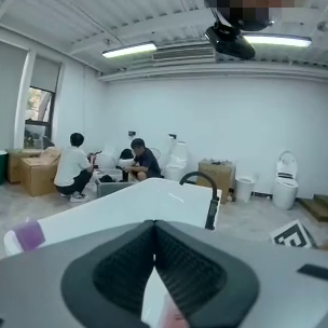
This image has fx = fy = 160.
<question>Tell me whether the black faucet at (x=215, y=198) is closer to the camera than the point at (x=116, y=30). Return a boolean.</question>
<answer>True</answer>
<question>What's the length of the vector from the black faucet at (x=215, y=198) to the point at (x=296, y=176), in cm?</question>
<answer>324.2 centimetres</answer>
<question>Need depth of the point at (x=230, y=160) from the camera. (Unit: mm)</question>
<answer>3370 millimetres</answer>
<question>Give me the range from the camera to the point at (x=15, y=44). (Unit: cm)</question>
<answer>187.5 centimetres</answer>
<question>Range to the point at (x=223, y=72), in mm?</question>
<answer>3050 millimetres</answer>
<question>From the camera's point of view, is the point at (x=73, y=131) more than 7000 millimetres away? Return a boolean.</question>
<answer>False</answer>
